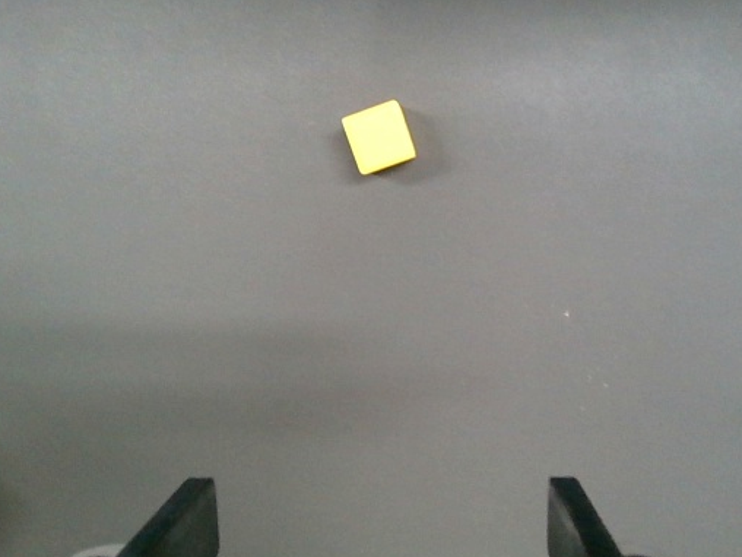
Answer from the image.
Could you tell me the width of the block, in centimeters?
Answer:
5.2cm.
